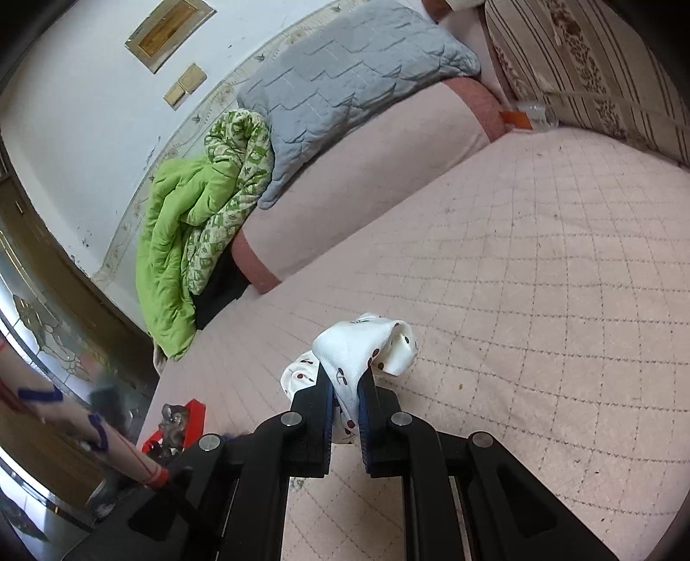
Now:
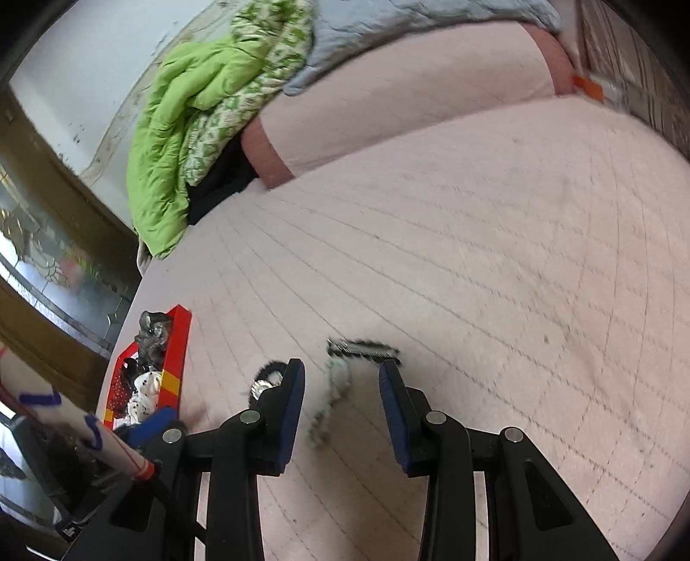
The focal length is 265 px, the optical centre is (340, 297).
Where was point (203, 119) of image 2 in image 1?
[196, 234]
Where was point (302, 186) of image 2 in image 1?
[285, 290]
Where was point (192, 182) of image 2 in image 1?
[195, 292]
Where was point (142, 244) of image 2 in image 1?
[157, 347]
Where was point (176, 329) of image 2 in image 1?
[193, 419]
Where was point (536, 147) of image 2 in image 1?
[465, 209]
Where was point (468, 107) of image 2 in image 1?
[413, 185]
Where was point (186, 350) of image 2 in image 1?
[203, 435]
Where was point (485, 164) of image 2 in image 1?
[420, 243]
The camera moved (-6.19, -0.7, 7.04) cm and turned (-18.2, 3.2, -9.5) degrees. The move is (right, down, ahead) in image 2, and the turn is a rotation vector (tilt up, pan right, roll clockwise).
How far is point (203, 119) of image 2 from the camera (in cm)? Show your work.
In image 1: (196, 234)
Lens distortion: too large to triangulate
Depth by eye ≈ 50.4 cm
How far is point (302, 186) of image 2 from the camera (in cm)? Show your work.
In image 1: (285, 290)
Lens distortion: too large to triangulate
Depth by eye ≈ 45.6 cm
